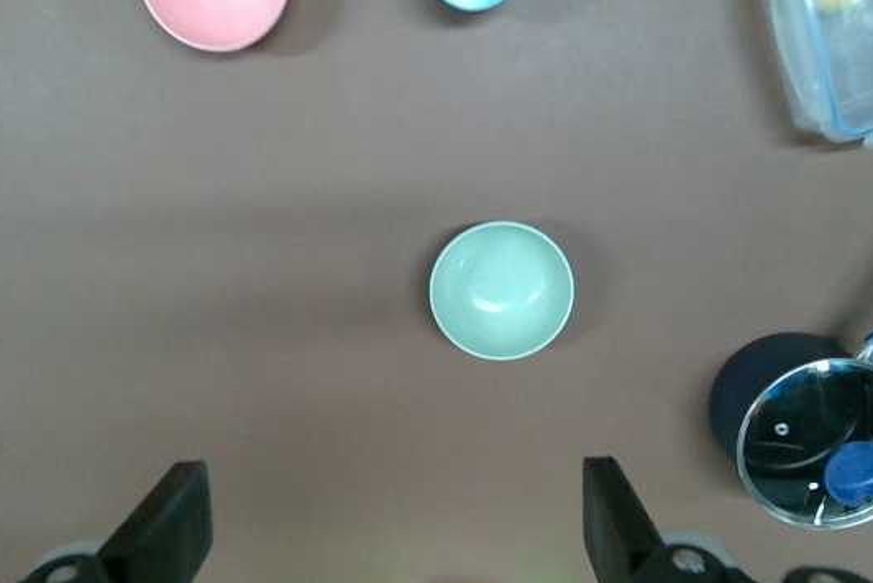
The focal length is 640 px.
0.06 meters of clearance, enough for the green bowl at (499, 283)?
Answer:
No
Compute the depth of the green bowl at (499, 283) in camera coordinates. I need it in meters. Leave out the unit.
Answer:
0.640
